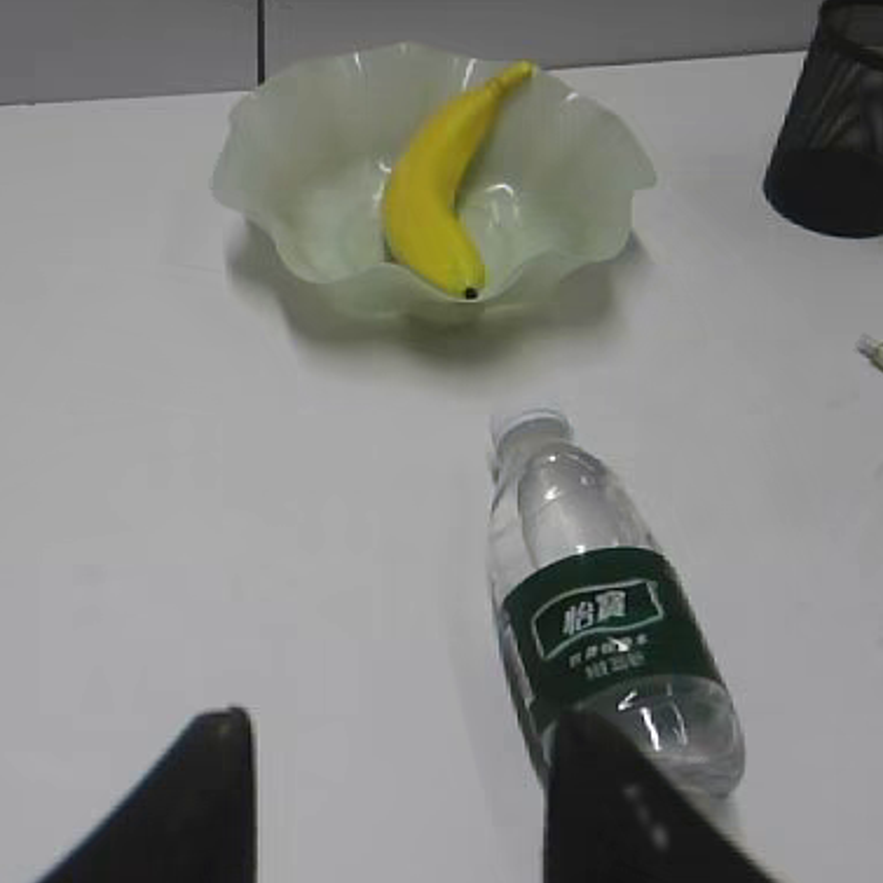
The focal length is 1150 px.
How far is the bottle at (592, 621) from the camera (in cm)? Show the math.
Physical size ≈ 6.8 cm
Endpoints: (499, 653), (683, 592)
Apparent size = sqrt((683 - 499)^2 + (653 - 592)^2) = 194 px
Depth = focal length * physical size / apparent size = 1150 * 6.8 / 194 = 40.3 cm
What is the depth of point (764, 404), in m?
0.530
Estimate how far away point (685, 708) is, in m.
0.358
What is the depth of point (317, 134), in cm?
61.4
